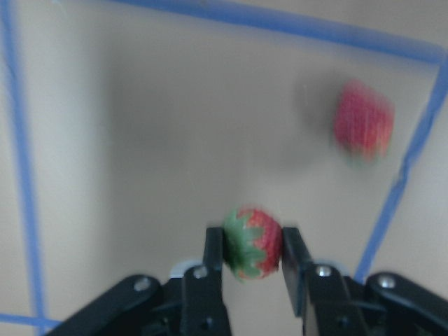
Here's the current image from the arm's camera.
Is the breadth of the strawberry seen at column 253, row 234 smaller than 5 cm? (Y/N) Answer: Y
